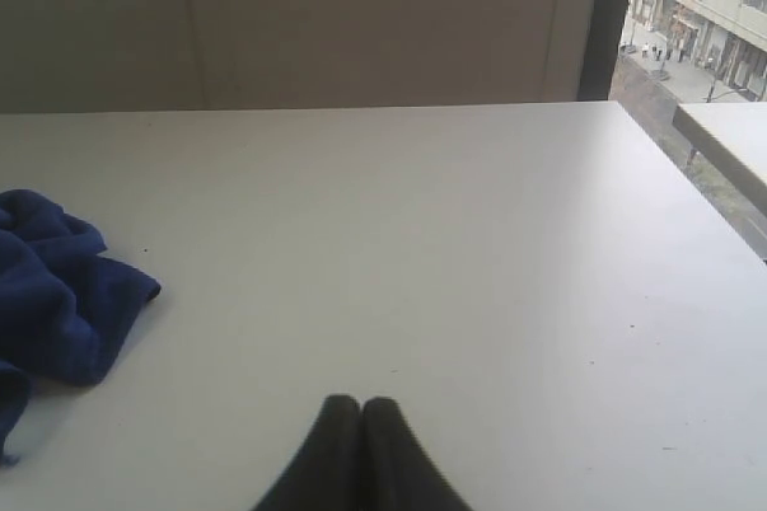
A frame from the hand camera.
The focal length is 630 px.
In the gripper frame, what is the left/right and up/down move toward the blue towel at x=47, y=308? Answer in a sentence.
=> To line the gripper up with the blue towel at x=47, y=308 in its own frame, it should move 17.5cm to the left and 7.1cm down.
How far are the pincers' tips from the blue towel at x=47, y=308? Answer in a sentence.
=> The fingertips are 30.0cm from the blue towel at x=47, y=308.
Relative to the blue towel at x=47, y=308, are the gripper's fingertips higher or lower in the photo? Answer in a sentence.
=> In the photo, the gripper's fingertips appear lower than the blue towel at x=47, y=308.
